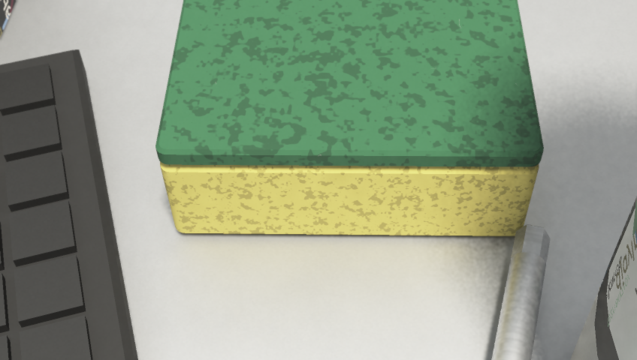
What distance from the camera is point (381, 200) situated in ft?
0.79

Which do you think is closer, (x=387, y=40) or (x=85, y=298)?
(x=85, y=298)

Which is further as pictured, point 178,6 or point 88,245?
point 178,6

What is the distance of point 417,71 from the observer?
243 millimetres

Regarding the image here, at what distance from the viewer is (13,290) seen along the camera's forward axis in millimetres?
229

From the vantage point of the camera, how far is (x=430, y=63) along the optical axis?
0.24 m

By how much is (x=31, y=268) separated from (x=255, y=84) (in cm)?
7.6

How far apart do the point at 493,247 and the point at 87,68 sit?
0.487ft

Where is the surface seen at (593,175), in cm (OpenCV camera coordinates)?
(8.3, -0.1, 26.7)

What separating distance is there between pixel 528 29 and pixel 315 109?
109 millimetres

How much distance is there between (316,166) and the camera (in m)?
0.23

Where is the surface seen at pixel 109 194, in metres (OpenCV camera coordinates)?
(-0.063, 0.004, 0.266)

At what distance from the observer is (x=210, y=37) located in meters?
0.25

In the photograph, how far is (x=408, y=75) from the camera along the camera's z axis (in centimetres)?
24.2

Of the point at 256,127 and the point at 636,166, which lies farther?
the point at 636,166

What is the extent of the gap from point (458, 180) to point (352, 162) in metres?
0.03

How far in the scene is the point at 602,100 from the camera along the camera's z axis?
11.28 inches

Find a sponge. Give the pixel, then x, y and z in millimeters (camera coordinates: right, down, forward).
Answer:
(350, 118), at (8, -16, 233)
